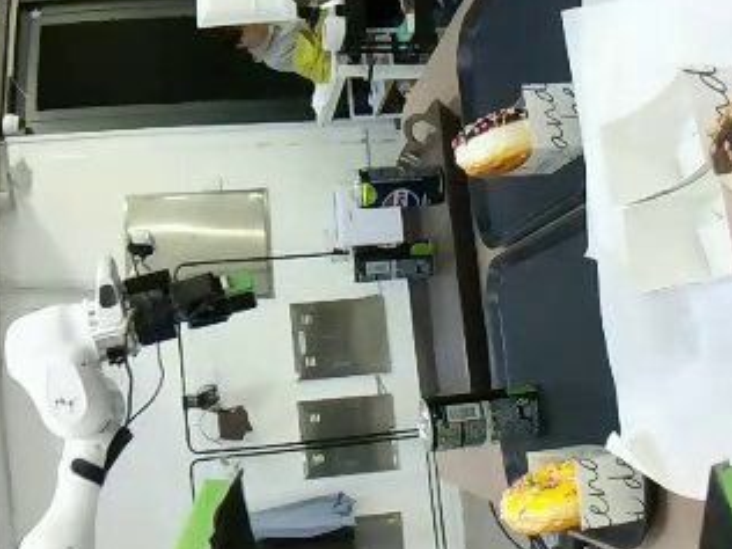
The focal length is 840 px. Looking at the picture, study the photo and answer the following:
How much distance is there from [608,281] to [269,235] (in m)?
3.18

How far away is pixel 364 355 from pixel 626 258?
301.5 cm

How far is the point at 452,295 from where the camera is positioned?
101.7 cm

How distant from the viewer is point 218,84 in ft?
13.94

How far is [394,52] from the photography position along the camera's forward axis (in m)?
3.07

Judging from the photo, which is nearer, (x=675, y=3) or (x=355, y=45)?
(x=675, y=3)

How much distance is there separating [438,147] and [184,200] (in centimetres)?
274.3

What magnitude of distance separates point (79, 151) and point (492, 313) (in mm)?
3157

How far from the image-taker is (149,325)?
1.04 meters

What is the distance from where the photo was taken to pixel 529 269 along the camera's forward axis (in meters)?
0.77

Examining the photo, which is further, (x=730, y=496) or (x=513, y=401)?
(x=513, y=401)

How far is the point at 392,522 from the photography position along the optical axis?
3.35 meters

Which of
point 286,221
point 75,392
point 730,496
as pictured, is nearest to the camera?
point 730,496

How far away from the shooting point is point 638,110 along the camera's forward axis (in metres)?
0.46

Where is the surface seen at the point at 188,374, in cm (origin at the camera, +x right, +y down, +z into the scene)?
(-73.0, 40.8, 338.3)

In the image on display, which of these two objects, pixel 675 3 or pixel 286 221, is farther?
pixel 286 221

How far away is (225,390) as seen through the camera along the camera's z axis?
3.39 m

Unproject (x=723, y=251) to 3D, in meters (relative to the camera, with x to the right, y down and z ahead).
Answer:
(0.170, -0.010, 0.375)

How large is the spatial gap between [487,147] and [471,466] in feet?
1.68

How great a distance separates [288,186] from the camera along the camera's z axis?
3.68 m

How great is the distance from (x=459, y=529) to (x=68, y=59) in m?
3.02

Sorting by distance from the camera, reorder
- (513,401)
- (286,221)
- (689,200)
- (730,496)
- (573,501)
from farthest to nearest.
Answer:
(286,221) > (513,401) > (573,501) > (689,200) > (730,496)

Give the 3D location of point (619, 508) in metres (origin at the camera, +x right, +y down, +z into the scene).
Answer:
(0.178, 0.169, 0.564)
